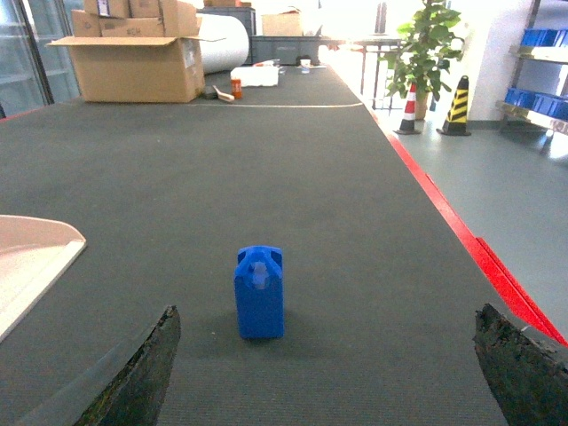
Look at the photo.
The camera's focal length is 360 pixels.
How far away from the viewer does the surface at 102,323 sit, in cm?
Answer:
It's about 38.6 cm away.
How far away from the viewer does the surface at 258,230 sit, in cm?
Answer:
It's about 56.7 cm away.
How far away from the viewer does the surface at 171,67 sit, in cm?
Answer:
It's about 140.7 cm away.
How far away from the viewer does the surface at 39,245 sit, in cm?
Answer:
It's about 51.0 cm away.
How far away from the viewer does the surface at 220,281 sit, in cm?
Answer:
It's about 45.0 cm away.
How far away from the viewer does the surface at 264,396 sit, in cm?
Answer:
It's about 30.9 cm away.
